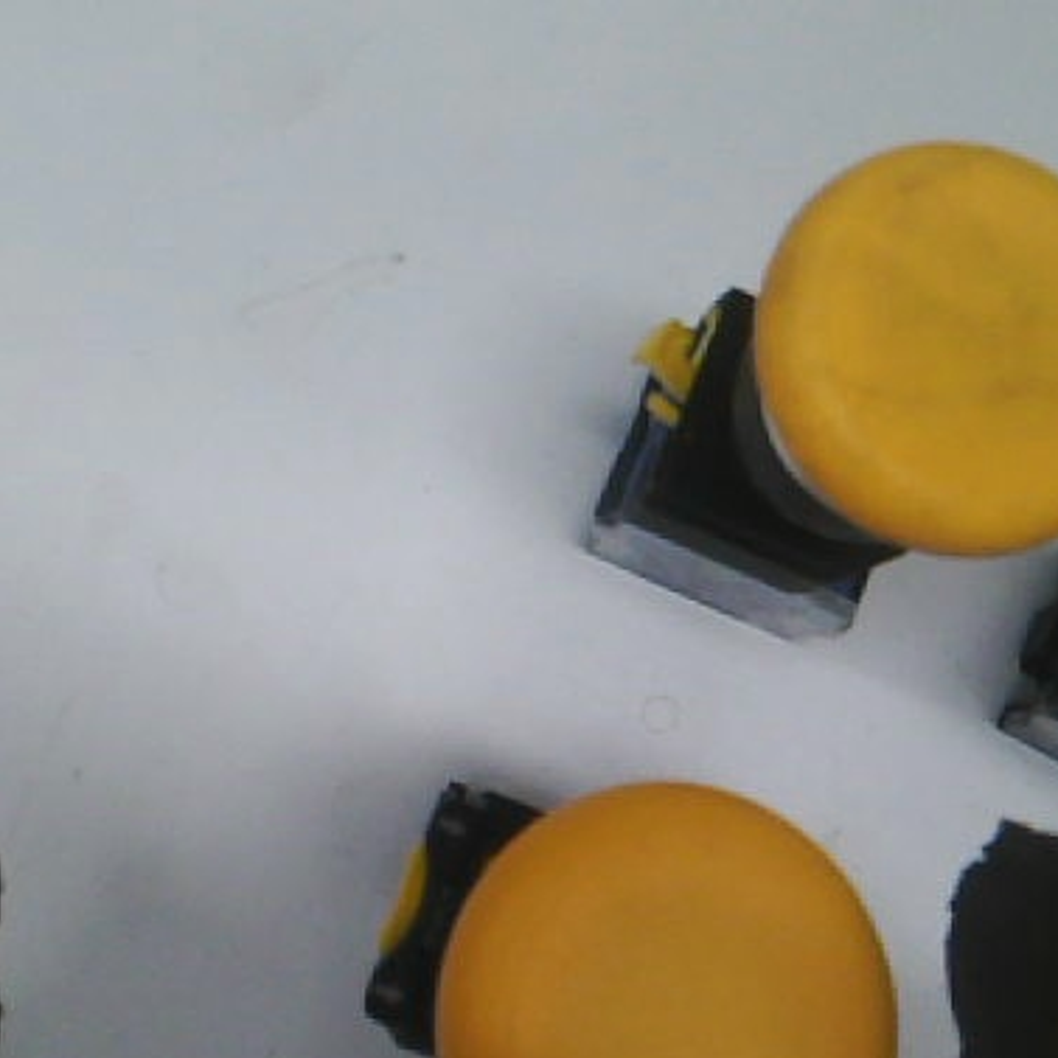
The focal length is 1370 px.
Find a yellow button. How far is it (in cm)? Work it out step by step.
Position in the image: (666, 994)
Edge pixels: (439, 1028), (893, 1028)
Apparent size = 893 - 439 = 454 px
True size ≈ 3.8 cm
Depth = focal length · true size / apparent size = 1370 · 3.8 / 454 = 11.5 cm
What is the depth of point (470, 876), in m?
0.147
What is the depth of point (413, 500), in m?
0.192
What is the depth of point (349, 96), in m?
0.199
